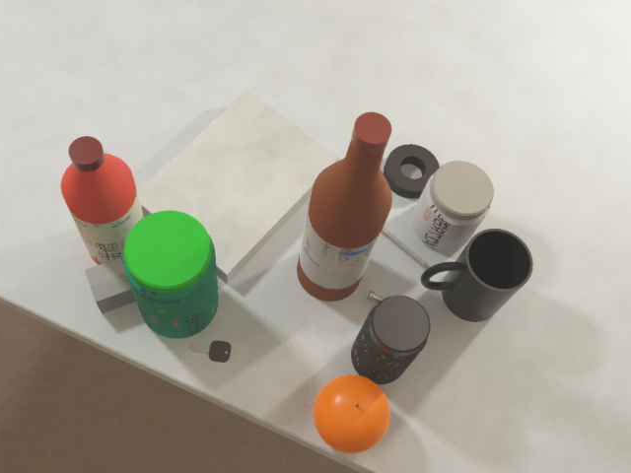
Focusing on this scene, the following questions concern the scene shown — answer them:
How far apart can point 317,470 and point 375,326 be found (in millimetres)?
861

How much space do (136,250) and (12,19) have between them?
1.553ft

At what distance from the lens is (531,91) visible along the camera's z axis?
0.984 m

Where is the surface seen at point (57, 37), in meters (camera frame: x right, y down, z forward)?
(-0.337, -0.260, 0.945)

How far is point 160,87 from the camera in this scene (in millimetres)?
928

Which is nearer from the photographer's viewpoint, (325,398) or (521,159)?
(325,398)

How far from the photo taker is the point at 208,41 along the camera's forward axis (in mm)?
966

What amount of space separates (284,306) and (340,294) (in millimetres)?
66

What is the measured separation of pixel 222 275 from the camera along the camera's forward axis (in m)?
0.811

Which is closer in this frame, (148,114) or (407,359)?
(407,359)

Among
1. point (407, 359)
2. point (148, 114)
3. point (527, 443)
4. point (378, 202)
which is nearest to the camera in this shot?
point (378, 202)

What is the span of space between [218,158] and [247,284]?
0.156m

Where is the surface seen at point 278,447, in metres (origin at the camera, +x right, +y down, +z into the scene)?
(-0.075, 0.429, 1.468)

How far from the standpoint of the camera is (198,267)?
667 mm

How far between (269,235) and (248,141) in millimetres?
121

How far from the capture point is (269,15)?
99.5 centimetres

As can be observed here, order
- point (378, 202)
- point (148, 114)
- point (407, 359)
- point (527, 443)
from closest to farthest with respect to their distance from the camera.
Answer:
1. point (378, 202)
2. point (407, 359)
3. point (527, 443)
4. point (148, 114)

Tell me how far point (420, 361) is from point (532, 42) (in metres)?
0.500

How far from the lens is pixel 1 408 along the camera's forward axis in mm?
1447

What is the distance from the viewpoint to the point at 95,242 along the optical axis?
753mm

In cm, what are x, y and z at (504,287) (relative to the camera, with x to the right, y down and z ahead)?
(21.8, 5.9, 83.6)

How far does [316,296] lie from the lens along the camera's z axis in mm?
821

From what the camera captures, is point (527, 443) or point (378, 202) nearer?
point (378, 202)
